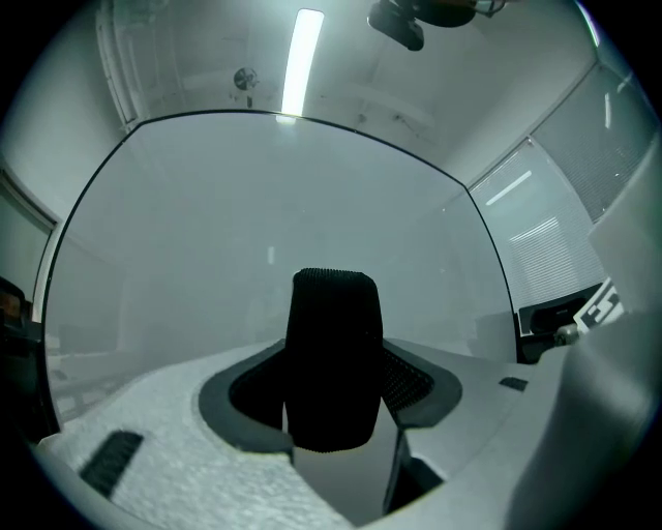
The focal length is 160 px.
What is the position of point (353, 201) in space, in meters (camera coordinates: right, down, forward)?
(0.033, -0.096, 0.229)

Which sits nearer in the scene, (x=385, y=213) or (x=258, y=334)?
(x=258, y=334)

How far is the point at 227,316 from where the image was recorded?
0.126 m

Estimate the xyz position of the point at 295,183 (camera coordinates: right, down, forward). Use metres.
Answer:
(-0.052, -0.115, 0.207)

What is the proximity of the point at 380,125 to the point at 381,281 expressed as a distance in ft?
8.249

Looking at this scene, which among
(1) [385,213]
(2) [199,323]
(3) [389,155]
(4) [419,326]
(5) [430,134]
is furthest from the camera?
(5) [430,134]

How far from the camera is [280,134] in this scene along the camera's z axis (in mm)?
248

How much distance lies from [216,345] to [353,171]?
0.320 metres

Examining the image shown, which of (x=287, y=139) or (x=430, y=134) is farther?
(x=430, y=134)

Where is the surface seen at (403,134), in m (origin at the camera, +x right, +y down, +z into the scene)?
(1.063, -1.909, 1.779)

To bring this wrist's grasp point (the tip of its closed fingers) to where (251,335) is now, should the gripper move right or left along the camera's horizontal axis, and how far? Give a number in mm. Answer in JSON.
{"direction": "left", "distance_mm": 81}

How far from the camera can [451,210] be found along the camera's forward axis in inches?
13.62

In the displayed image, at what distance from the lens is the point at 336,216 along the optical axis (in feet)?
0.679

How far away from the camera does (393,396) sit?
6.3 centimetres

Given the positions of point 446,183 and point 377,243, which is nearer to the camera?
point 377,243

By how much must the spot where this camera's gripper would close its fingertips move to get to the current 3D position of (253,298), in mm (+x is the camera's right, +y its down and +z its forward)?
(-83, -20, 30)

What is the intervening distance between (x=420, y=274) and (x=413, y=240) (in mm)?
60

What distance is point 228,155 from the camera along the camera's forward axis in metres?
0.192

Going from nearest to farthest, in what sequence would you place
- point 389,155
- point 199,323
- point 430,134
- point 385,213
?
point 199,323, point 385,213, point 389,155, point 430,134

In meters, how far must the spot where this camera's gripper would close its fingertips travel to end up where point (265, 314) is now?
0.077

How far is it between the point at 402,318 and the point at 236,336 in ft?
0.615

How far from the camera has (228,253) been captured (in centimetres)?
14.7

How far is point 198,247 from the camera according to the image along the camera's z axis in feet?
0.450

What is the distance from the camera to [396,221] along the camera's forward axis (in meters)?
0.245

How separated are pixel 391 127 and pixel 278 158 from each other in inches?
97.47

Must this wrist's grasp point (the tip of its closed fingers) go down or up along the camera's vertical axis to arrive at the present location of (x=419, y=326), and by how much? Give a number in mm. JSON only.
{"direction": "down", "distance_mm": 31}

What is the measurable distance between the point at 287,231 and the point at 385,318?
0.508ft
